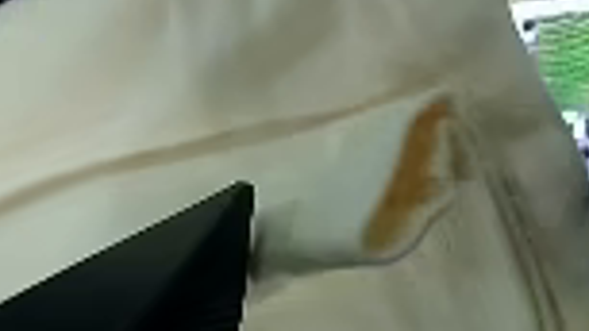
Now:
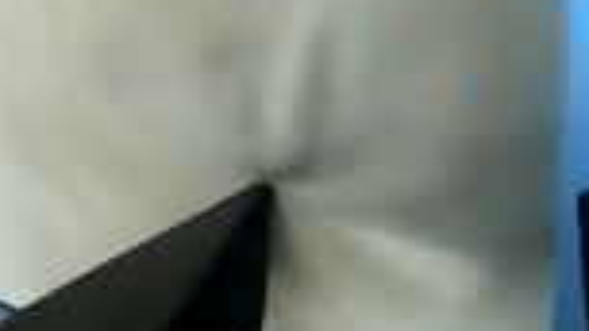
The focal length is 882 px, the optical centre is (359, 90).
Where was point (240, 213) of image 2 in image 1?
on the gripper
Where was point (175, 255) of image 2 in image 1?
on the gripper
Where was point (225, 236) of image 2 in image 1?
on the gripper
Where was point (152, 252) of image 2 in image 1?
on the gripper
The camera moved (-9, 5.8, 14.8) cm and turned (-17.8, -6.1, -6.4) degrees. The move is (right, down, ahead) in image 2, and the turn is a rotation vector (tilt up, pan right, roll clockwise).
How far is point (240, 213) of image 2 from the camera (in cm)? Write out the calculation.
Same point in image 1: it moves with the camera, so can't triangulate
Depth ≈ 15.8 cm
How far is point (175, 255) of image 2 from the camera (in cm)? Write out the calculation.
Same point in image 1: it moves with the camera, so can't triangulate
Depth ≈ 13.5 cm
